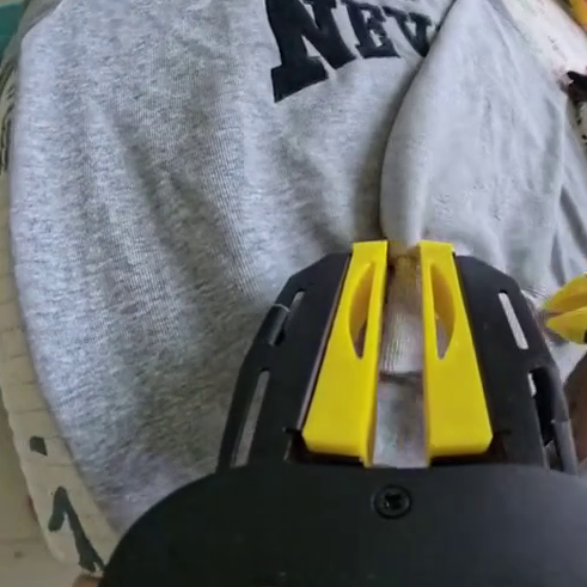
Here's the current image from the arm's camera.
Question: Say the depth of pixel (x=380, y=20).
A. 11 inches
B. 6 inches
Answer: A

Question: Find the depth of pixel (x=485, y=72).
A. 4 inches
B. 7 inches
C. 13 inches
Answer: C

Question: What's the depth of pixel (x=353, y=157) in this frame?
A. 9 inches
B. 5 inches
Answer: A

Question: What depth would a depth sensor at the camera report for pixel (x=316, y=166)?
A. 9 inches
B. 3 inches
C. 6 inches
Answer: A

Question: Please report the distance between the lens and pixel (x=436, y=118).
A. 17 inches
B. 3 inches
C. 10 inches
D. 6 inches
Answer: C

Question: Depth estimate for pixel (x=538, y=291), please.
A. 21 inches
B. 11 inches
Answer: B

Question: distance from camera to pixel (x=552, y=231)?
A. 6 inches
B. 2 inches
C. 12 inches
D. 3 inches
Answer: C

